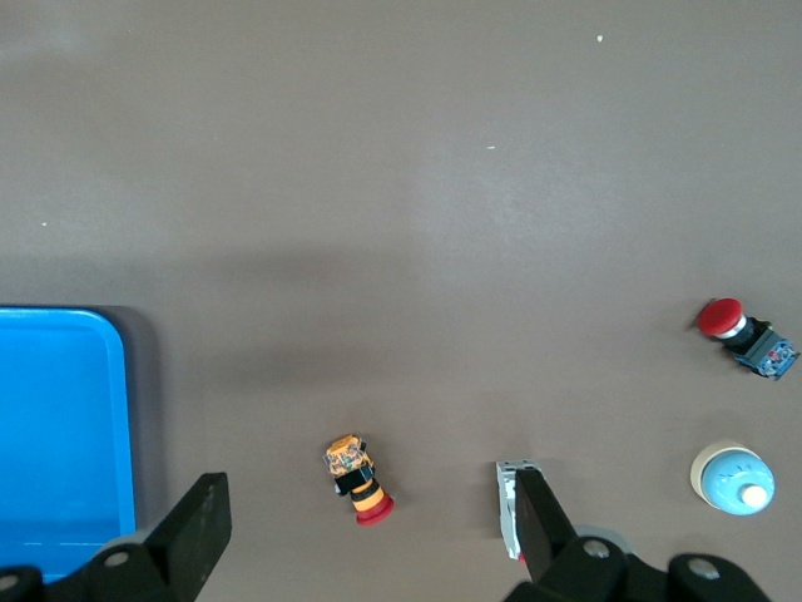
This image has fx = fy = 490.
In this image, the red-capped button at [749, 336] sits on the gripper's right.
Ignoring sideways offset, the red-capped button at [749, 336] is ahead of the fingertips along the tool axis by 10.0 in.
